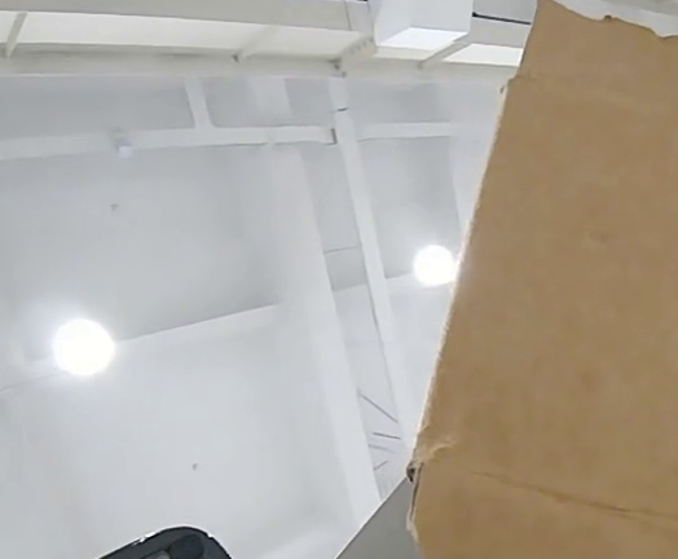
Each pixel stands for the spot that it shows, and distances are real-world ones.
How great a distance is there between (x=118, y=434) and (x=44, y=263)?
0.727 meters

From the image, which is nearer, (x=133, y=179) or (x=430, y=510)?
(x=430, y=510)

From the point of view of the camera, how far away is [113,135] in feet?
9.788

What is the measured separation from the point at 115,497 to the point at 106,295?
32.93 inches

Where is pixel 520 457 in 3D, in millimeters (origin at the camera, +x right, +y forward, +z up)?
(16, 58, -17)

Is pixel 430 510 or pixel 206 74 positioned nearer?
pixel 430 510

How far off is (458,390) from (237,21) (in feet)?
9.683

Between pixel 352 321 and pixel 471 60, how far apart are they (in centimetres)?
147.0

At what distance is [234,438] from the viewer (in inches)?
116.88

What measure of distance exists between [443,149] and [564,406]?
3.433 metres

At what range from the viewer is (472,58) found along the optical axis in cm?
327.5

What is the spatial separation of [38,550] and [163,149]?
173.7 centimetres

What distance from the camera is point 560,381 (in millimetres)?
62

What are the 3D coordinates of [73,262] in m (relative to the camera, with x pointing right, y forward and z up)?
(-1.056, 2.878, 0.045)

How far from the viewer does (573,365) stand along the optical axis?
6.3 cm

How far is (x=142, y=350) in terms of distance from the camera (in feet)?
9.536

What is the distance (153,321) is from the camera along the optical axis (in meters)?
2.949

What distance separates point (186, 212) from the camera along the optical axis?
3047 millimetres

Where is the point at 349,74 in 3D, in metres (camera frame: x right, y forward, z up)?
(0.037, 3.107, 0.912)

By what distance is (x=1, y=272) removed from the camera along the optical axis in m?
2.804
